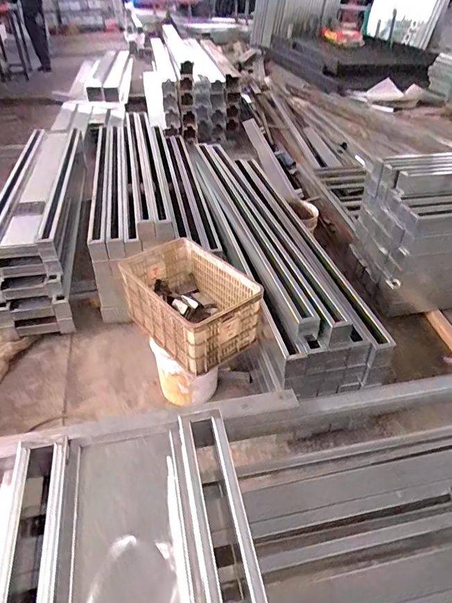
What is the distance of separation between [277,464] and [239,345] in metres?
0.892

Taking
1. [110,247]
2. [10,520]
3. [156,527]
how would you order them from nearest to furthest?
[156,527] → [10,520] → [110,247]

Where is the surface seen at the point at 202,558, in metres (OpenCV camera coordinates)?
(-0.035, 0.378, 0.606)

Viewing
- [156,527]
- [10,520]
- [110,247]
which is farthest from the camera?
[110,247]

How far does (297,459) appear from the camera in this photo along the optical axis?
84.7cm

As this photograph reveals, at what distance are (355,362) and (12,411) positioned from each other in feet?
5.078

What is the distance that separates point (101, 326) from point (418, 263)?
1.873 meters

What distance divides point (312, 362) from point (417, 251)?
1181 millimetres

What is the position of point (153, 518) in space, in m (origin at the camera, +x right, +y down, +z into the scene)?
(-0.115, 0.346, 0.657)

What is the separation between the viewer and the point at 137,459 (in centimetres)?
72.7

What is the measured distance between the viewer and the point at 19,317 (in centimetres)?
222.2

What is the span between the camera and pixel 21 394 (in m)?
1.903

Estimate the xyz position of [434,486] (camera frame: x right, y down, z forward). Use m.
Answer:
(0.400, 0.355, 0.791)

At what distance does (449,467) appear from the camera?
826mm

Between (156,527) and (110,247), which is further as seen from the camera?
(110,247)

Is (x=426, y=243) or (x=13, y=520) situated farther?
(x=426, y=243)

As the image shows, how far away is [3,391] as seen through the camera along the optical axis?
1893 mm

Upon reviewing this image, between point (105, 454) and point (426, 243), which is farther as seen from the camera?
point (426, 243)

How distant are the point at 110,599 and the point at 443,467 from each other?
2.132ft

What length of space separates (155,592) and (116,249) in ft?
5.848

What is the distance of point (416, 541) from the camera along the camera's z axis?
729 millimetres

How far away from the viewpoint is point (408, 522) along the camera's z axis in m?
0.750

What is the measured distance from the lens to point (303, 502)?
2.598ft
